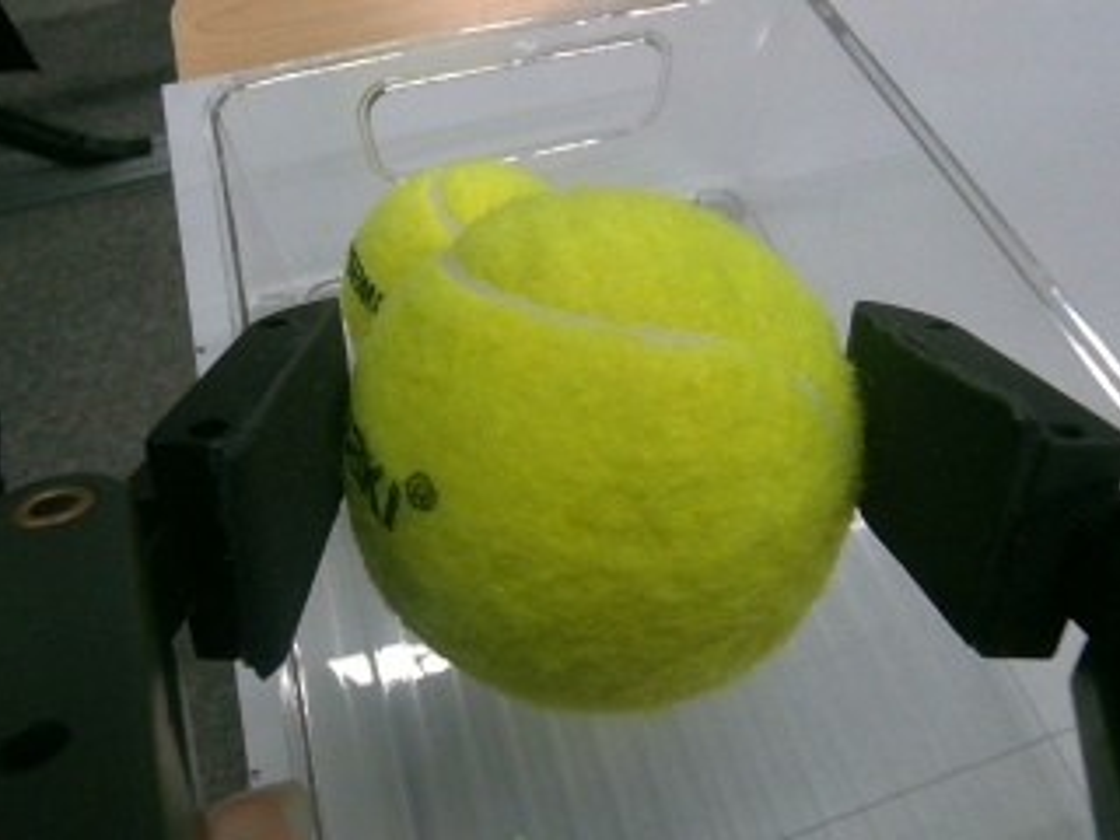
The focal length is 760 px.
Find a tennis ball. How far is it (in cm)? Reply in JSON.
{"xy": [603, 432], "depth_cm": 6.6}
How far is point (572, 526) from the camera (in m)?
0.07
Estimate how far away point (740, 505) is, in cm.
6.8
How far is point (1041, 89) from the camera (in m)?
0.29
